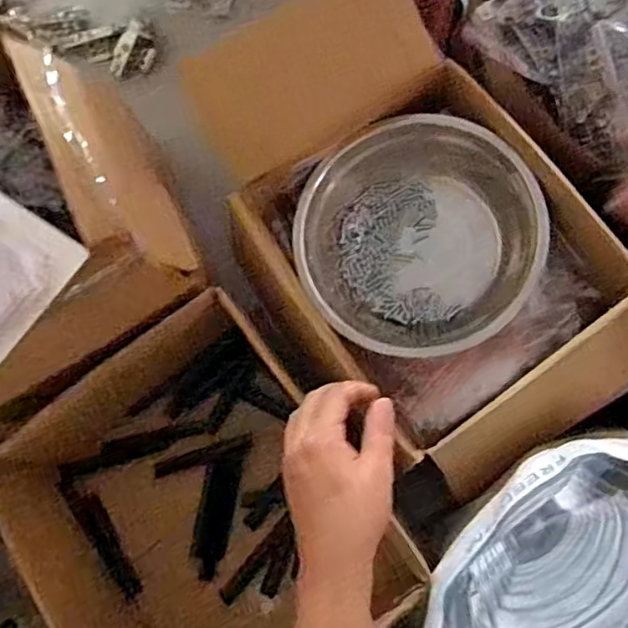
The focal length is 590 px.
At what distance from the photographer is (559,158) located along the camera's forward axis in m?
0.663

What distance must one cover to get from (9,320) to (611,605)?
0.403 meters

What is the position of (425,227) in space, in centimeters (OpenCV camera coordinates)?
(12.8, -10.0, 64.4)

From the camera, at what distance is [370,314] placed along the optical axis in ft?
2.073

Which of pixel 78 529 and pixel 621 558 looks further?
pixel 78 529

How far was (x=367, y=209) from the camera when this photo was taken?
647 millimetres

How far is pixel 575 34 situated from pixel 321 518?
554 mm

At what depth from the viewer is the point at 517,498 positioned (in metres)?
0.440

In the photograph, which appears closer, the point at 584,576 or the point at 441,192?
the point at 584,576

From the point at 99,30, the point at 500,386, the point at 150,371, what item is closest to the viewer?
the point at 500,386

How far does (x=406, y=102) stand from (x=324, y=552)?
1.417 ft

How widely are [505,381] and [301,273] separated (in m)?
0.237

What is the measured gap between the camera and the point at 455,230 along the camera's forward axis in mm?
639

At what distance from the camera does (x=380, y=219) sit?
2.125 feet

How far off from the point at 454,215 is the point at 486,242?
0.047m

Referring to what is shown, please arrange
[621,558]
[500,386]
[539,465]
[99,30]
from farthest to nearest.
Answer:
[99,30], [500,386], [539,465], [621,558]

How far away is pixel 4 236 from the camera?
18.00 inches

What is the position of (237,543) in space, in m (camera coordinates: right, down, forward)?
(-0.066, 0.218, 0.634)

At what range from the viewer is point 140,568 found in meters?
0.642

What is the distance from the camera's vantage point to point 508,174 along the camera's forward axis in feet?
1.851

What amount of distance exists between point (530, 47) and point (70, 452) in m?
0.653

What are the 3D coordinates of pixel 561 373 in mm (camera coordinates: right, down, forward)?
(256, 60, 579)

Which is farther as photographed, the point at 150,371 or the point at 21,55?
the point at 150,371
